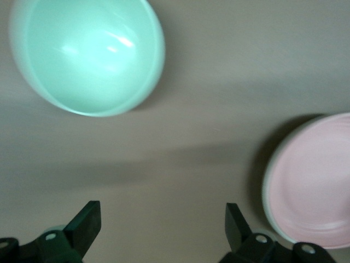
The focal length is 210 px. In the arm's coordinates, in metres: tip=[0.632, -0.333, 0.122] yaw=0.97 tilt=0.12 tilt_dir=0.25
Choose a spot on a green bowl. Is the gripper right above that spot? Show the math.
Green bowl: at (87, 55)
Spot straight below the gripper: (160, 165)
Gap right in the image ≈ -0.078 m
Gap up in the image ≈ 0.139 m
Image right, in the arm's axes = (cos(yaw), sin(yaw)) = (cos(0.97), sin(0.97)) = (0.565, 0.825)
Image up, in the arm's axes = (-sin(yaw), cos(yaw)) = (-0.825, 0.565)
Move = gap right * image right + gap up * image up = -0.078 * (0.565, 0.825) + 0.139 * (-0.825, 0.565) = (-0.159, 0.014) m
Target = tip + move = (0.632, -0.333) + (-0.159, 0.014) = (0.473, -0.319) m
Distance to move = sqrt((-0.159)^2 + 0.014^2) = 0.160 m
Lined up (within 0.02 m)? 0.160 >= 0.02, so no
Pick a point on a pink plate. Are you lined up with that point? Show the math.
Pink plate: at (312, 181)
Spot straight below the gripper: (160, 165)
Gap right in the image ≈ 0.212 m
Gap up in the image ≈ -0.030 m
Image right, in the arm's axes = (cos(yaw), sin(yaw)) = (cos(0.97), sin(0.97)) = (0.565, 0.825)
Image up, in the arm's axes = (-sin(yaw), cos(yaw)) = (-0.825, 0.565)
Move = gap right * image right + gap up * image up = 0.212 * (0.565, 0.825) + (-0.030) * (-0.825, 0.565) = (0.145, 0.158) m
Target = tip + move = (0.632, -0.333) + (0.145, 0.158) = (0.777, -0.175) m
Distance to move = sqrt(0.145^2 + 0.158^2) = 0.214 m
Lined up (within 0.02 m)? 0.214 >= 0.02, so no
